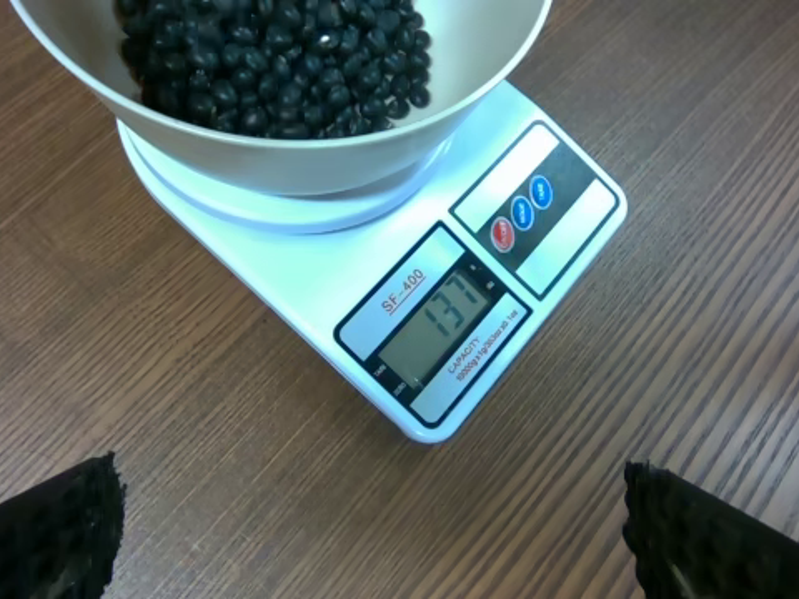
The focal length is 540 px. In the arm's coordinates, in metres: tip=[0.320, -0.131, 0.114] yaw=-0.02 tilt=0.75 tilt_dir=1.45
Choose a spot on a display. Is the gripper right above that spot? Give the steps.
Display: pixel (438, 325)
Spot straight below the gripper: (352, 473)
Offset right in the image ≈ 0.033 m
Offset up in the image ≈ 0.059 m
Image right, in the arm's axes = (cos(yaw), sin(yaw)) = (cos(-0.02), sin(-0.02)) = (1.000, -0.020)
Image up, in the arm's axes = (-sin(yaw), cos(yaw)) = (0.020, 1.000)
Move = offset right × image right + offset up × image up = 0.033 × (1.000, -0.020) + 0.059 × (0.020, 1.000) = (0.034, 0.058) m
Goal = tip + move = (0.320, -0.131) + (0.034, 0.058) = (0.354, -0.073) m
Distance to move = √(0.034² + 0.058²) = 0.067 m
Lined up (within 0.02 m)? 0.067 ≥ 0.02, so no
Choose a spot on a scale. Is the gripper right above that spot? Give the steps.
Scale: pixel (518, 283)
Spot straight below the gripper: (352, 473)
Offset right in the image ≈ 0.068 m
Offset up in the image ≈ 0.079 m
Image right, in the arm's axes = (cos(yaw), sin(yaw)) = (cos(-0.02), sin(-0.02)) = (1.000, -0.020)
Image up, in the arm's axes = (-sin(yaw), cos(yaw)) = (0.020, 1.000)
Move = offset right × image right + offset up × image up = 0.068 × (1.000, -0.020) + 0.079 × (0.020, 1.000) = (0.070, 0.078) m
Goal = tip + move = (0.320, -0.131) + (0.070, 0.078) = (0.390, -0.053) m
Distance to move = √(0.070² + 0.078²) = 0.105 m
Lined up (within 0.02 m)? 0.105 ≥ 0.02, so no
